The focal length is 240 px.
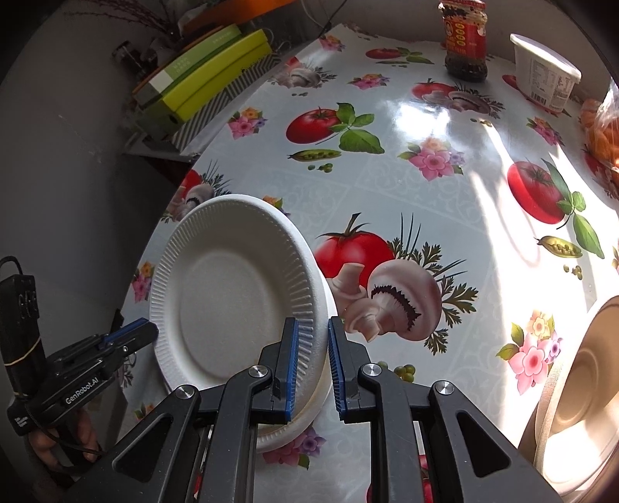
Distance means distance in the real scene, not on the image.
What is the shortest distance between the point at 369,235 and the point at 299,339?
0.300 feet

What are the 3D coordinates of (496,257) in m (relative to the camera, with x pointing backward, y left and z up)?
(-0.129, -0.132, 0.004)

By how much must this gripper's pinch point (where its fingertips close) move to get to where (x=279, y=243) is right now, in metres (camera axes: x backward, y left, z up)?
(-0.010, 0.019, 0.048)

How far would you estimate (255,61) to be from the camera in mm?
364

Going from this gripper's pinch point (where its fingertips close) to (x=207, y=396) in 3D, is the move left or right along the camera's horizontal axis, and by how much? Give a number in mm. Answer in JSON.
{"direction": "left", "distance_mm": 38}

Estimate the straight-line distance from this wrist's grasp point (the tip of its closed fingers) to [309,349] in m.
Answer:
0.013

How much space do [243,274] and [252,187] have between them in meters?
0.116

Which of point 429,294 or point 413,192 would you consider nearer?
point 429,294

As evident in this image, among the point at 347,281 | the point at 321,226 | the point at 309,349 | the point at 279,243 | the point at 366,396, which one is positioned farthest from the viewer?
the point at 321,226

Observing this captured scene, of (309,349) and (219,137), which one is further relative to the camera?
(219,137)

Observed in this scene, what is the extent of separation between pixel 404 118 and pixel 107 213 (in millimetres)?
1073

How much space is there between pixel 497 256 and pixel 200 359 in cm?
23.8

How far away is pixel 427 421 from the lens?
0.063 m

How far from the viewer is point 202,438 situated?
61 millimetres

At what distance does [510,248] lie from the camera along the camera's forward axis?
0.413 feet

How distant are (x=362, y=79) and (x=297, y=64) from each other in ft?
0.395

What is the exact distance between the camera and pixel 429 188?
0.545 ft

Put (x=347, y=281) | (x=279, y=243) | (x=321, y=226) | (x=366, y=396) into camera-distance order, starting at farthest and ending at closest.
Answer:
1. (x=321, y=226)
2. (x=347, y=281)
3. (x=279, y=243)
4. (x=366, y=396)

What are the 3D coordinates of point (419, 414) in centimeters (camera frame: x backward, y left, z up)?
(-6.5, -3.9, -5.3)

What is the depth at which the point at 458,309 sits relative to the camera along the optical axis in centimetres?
12.9

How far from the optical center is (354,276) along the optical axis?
0.534 feet

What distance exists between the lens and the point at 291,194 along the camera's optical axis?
0.695 feet

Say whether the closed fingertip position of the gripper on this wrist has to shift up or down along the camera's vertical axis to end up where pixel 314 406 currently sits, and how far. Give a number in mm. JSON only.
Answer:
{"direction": "down", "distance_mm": 49}

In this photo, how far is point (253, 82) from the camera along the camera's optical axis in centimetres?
39.1

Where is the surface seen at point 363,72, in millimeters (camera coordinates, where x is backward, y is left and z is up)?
(-267, -82, 287)

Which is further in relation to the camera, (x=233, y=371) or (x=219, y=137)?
(x=219, y=137)
